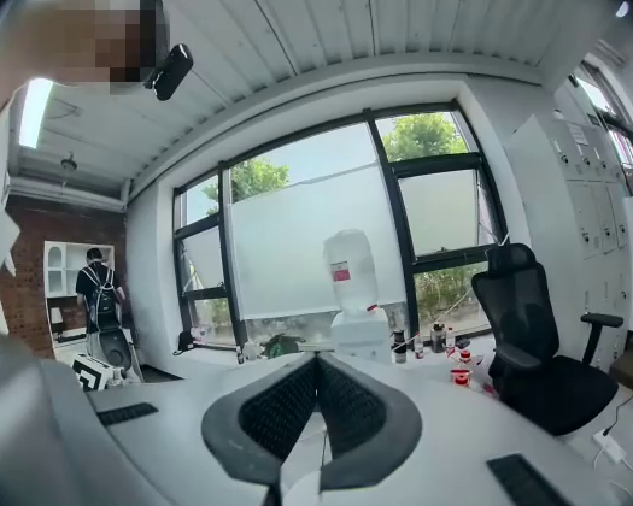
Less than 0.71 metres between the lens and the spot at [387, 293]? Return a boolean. False
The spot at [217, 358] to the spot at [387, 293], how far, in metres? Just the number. 1.82
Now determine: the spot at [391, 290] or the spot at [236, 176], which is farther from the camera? spot at [236, 176]
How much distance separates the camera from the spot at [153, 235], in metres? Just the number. 1.87
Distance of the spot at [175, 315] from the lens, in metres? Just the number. 1.90
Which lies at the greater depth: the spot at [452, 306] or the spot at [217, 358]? spot at [217, 358]
